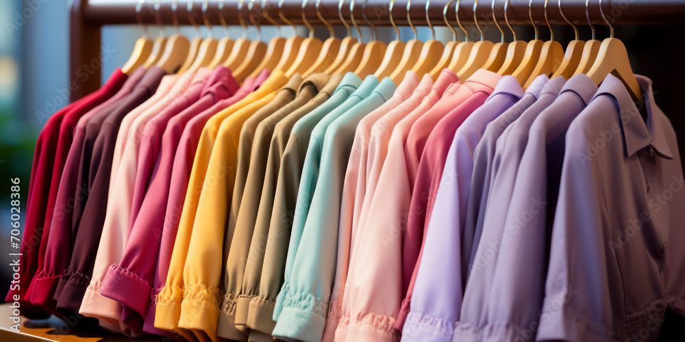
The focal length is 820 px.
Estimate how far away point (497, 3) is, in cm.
132.0
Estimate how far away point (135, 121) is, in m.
1.345
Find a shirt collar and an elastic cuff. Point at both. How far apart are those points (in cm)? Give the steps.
Shirt collar: at (633, 117), depth ~ 114.4 cm
Elastic cuff: at (126, 288), depth ~ 123.9 cm
Offset across the image ~ 77.2 cm
Depth offset = 123.9 - 114.4 = 9.5 cm
Straight-line distance = sqrt(offset across the image**2 + depth offset**2) = sqrt(77.2**2 + 9.5**2) = 77.8 cm
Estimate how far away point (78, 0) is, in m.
1.616
